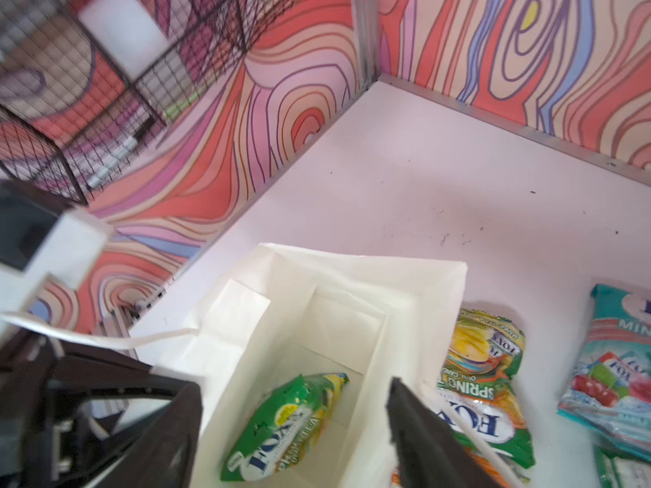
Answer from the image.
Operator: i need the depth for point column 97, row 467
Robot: About 0.132 meters from the camera.
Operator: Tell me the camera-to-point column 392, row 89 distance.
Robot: 0.587 meters from the camera.
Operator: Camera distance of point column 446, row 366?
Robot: That's 0.324 meters.
